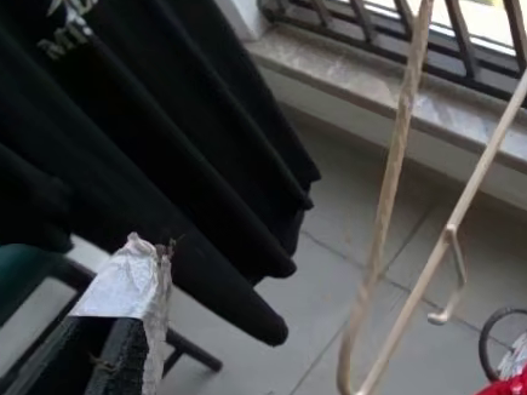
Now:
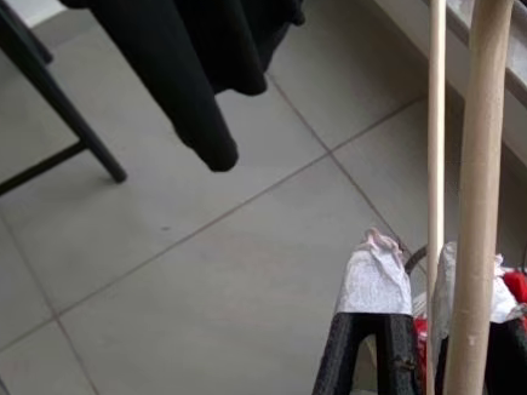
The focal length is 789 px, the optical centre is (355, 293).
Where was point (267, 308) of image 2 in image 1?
out of view
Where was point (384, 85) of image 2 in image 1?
[404, 202]
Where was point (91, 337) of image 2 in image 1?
out of view
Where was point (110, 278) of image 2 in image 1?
out of view
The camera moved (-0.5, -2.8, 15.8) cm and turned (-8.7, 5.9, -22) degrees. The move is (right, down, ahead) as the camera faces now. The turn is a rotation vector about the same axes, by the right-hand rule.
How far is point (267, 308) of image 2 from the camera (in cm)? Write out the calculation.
Same point in image 1: out of view, so can't triangulate
Estimated depth ~ 139.3 cm
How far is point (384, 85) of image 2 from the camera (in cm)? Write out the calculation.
Same point in image 1: (404, 202)
Lens distortion: small
Without the rotation = (404, 202) rotated by (8.7, -5.9, 22) degrees = (379, 91)
Shift in y = 91 - 85 = 6 px, too small to triangulate
Estimated depth ~ 156.0 cm
